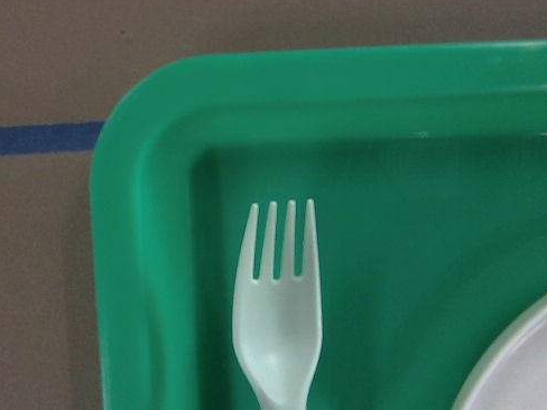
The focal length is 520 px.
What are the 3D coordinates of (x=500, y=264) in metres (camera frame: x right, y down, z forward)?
(0.077, 0.020, 0.181)

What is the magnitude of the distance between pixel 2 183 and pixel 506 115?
170 millimetres

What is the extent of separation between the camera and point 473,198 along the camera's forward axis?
17.9 cm

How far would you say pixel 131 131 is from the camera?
0.144m

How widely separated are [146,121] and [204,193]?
39mm

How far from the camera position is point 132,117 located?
0.471 ft

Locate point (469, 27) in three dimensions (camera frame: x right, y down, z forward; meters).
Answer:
(0.066, -0.060, 0.177)

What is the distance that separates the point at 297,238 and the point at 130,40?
0.087m

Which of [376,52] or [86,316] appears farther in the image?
[86,316]

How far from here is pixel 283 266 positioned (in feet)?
0.539

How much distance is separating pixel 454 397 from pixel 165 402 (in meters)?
0.098

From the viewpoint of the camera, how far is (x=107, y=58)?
17.3 centimetres

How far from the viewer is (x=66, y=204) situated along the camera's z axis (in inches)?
6.96

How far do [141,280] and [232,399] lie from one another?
0.197 feet

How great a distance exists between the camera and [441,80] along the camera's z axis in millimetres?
145

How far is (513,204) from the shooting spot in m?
0.179

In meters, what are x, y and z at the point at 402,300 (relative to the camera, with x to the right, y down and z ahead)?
(0.044, 0.033, 0.181)

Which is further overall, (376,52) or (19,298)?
(19,298)

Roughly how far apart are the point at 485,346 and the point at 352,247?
57 mm

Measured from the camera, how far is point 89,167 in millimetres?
176

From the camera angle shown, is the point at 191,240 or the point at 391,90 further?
the point at 191,240
